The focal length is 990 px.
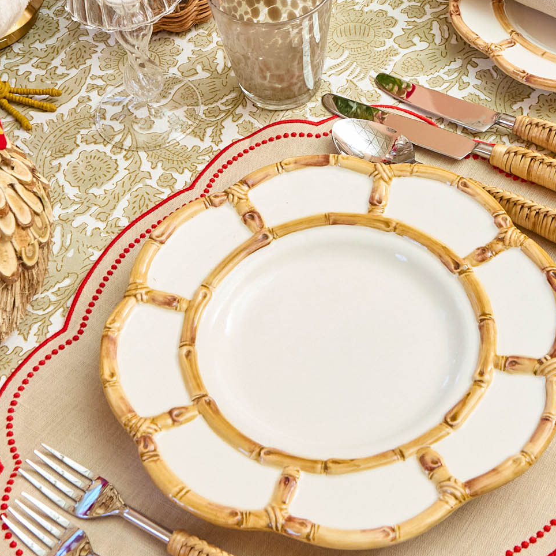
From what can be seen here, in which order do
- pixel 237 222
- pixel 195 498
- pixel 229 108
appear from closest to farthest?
pixel 195 498 → pixel 237 222 → pixel 229 108

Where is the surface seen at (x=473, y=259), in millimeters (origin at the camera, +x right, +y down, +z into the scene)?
(179, -17, 922)

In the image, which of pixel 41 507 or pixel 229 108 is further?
pixel 229 108

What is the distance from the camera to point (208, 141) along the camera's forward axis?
3.68 feet

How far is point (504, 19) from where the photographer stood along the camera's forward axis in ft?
3.83

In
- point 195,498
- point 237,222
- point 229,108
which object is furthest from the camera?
point 229,108

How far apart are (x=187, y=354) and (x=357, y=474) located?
185 mm

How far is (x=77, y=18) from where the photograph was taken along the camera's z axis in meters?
1.02

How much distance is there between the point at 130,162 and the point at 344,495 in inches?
19.5

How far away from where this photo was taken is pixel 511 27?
3.80ft

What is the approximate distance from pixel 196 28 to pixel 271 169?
1.07 ft

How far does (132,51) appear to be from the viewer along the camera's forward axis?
1.08 meters

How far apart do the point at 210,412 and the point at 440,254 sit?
0.26 meters

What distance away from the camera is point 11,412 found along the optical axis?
917mm

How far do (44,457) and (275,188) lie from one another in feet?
1.14

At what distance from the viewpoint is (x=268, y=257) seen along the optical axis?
0.96 metres

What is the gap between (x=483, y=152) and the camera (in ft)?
3.47

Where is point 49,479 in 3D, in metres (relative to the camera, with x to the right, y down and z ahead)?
(-0.20, 0.18, 0.86)

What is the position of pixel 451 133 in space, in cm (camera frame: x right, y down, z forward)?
(19, -16, 107)

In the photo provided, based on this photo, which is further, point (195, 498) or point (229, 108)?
point (229, 108)

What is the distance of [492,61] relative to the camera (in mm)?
1160

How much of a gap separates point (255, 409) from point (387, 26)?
574mm
